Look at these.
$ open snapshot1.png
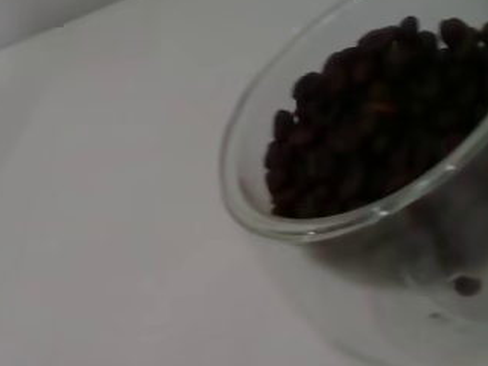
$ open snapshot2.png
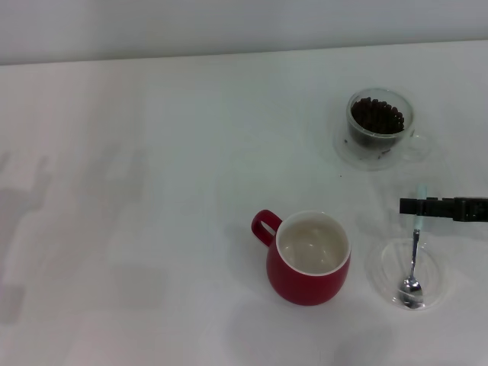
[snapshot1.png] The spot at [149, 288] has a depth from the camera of 0.381 m.
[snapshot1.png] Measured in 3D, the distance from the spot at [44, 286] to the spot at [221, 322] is 0.125 m.
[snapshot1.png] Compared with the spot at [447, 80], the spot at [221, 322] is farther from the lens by 0.088 m.
